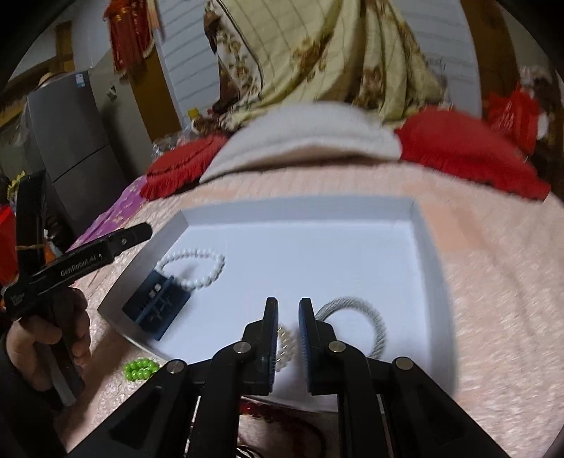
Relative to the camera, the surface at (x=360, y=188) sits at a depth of 11.9 inches.
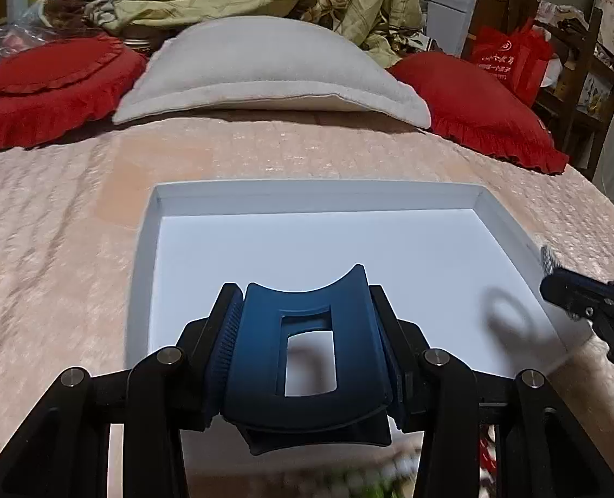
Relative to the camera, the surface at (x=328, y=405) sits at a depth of 3.4 inches.
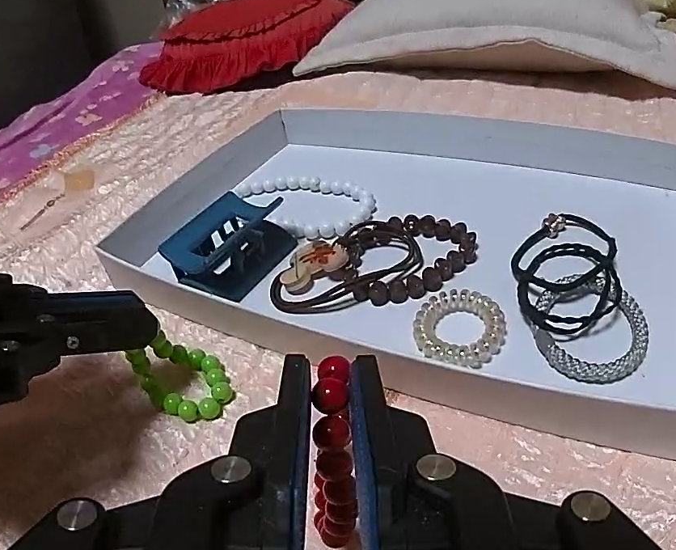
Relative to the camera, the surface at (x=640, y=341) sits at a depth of 7.5 inches.
